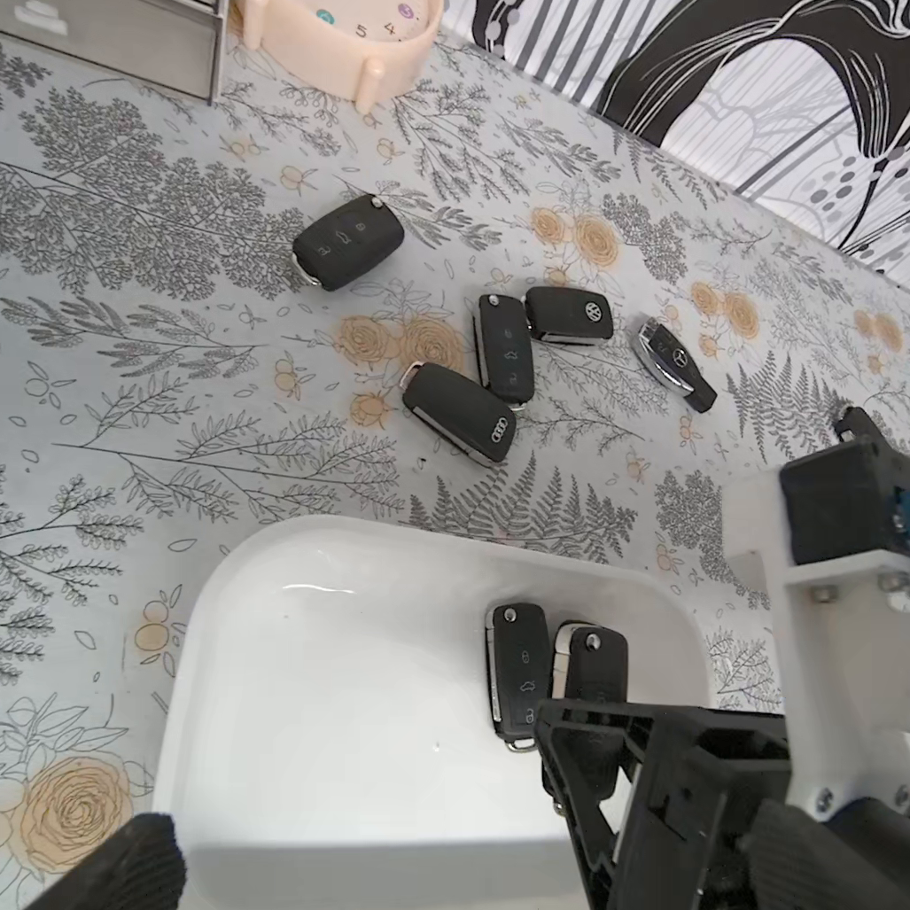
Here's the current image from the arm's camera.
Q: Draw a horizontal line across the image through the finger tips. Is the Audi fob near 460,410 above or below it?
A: above
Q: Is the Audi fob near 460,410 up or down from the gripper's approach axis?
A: down
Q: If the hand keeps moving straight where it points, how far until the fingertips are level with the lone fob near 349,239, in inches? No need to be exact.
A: approximately 11 in
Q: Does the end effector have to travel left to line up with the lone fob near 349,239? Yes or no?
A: yes
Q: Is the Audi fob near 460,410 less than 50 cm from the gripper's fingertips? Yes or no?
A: yes
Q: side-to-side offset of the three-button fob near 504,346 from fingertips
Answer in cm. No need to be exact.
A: 3 cm right
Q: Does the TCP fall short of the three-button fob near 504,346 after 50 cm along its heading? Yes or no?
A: no
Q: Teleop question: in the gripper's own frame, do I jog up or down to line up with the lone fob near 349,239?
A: up
